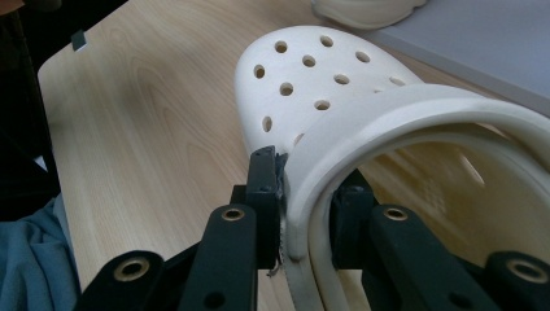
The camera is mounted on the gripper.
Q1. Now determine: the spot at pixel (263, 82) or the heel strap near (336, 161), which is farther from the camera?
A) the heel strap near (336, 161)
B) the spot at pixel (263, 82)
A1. B)

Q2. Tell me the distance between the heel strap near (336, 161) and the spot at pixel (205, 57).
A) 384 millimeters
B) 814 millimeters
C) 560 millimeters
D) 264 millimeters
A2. D)

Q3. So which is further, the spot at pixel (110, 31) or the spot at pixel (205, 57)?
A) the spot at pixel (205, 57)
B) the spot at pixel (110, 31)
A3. B)

